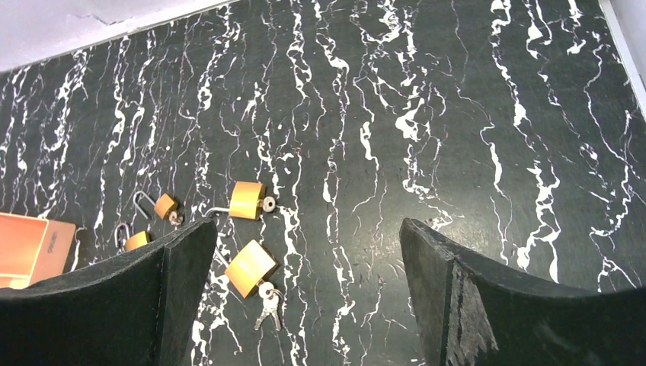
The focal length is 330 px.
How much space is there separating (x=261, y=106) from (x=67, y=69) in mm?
459

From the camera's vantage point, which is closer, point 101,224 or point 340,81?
point 340,81

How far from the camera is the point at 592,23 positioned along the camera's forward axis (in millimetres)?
380

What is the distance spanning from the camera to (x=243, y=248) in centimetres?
42.7

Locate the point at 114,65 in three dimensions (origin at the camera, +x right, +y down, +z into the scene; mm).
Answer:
(-387, -223, 605)

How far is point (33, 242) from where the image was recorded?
1.692 feet

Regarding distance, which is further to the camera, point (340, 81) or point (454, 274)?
point (340, 81)

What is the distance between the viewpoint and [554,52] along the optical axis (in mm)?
383

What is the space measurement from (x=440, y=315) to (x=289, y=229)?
325mm

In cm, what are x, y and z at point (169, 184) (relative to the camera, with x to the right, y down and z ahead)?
(-23.0, -0.3, 49.0)

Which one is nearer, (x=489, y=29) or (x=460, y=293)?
(x=460, y=293)

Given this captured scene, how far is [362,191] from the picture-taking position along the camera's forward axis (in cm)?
40.2

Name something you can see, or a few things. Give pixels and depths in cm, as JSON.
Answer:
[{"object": "largest padlock", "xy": [251, 267], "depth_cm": 39.9}]

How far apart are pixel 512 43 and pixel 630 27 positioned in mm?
117

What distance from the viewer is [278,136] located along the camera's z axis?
459 mm

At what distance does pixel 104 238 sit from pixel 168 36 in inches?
14.24

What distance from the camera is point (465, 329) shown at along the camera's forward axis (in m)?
0.083

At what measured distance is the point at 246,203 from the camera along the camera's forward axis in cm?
42.4
